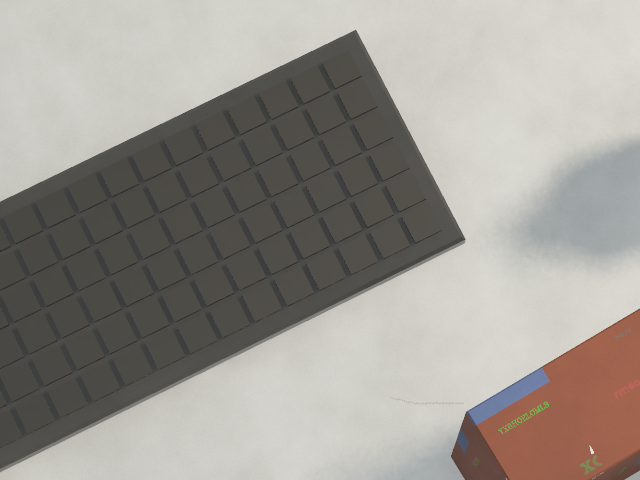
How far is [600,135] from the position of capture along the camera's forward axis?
1.51m

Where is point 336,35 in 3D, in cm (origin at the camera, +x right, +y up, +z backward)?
(0.9, 11.2, -152.2)

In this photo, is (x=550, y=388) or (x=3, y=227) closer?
(x=550, y=388)

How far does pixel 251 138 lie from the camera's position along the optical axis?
1493 millimetres

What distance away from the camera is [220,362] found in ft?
4.85

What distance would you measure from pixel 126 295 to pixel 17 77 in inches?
5.51

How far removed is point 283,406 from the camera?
1480 millimetres

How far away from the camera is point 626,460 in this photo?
1326 millimetres

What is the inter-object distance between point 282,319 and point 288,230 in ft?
0.16

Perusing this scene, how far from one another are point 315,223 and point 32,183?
0.16 metres

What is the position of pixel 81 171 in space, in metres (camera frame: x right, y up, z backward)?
(-0.128, 0.037, -1.492)

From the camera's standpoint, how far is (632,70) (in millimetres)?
1518

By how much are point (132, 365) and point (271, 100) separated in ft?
0.53

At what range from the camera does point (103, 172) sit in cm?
148.9

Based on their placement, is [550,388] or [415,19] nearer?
[550,388]

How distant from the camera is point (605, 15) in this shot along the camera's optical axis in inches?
60.01
